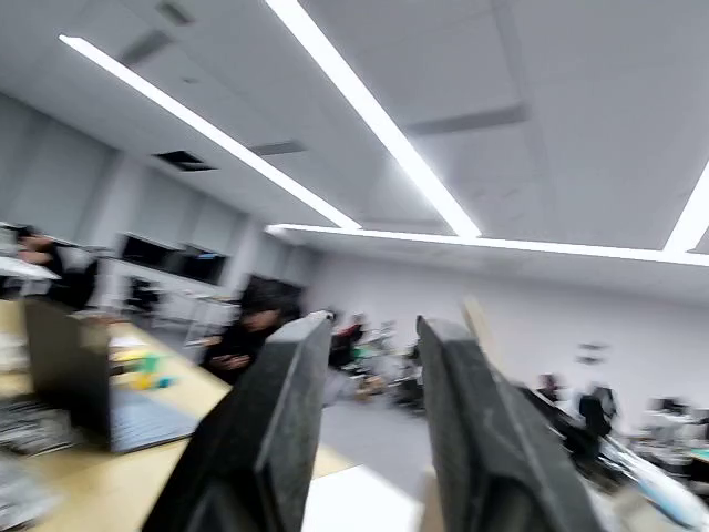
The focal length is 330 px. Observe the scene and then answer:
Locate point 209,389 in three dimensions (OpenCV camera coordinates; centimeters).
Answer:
(-47.0, 28.8, 100.6)

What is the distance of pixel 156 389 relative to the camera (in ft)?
2.89

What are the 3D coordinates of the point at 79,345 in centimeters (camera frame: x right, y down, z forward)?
(-49.0, 8.8, 57.2)

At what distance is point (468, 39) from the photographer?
5.694ft

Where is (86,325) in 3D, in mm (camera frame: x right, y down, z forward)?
(-467, 53, 560)

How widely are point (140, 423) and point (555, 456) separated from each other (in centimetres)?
83.6

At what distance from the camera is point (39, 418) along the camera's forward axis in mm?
574

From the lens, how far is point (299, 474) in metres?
0.07

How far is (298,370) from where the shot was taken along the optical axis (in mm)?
69

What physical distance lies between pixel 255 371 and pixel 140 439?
2.418 ft

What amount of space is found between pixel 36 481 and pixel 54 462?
0.234ft

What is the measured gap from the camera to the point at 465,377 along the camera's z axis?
0.06 metres

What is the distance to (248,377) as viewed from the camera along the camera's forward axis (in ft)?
0.21

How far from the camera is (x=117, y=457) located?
565mm

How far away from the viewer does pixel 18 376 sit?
27.84 inches
